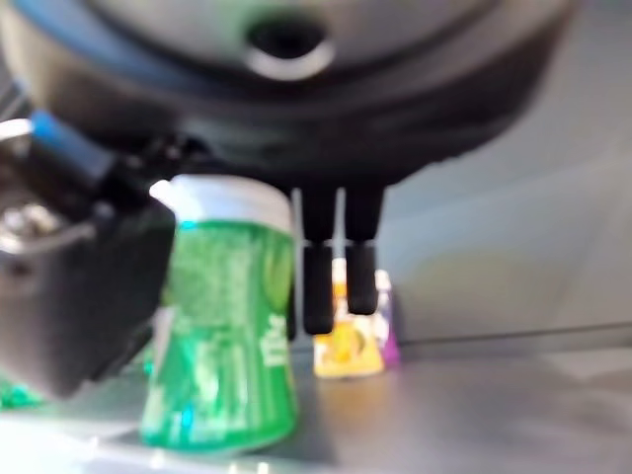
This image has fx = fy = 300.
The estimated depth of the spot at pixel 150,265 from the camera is 6.8 cm.
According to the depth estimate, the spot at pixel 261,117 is 4.9 cm from the camera.
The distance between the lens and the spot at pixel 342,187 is 8.5 cm.
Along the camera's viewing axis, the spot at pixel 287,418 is 8.1 cm out.
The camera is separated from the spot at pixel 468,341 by 23.3 cm.
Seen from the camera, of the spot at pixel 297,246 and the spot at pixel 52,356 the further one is the spot at pixel 297,246.
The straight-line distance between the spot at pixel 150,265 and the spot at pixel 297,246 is 6.4 cm.
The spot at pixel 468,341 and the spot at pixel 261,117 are 24.4 cm apart.
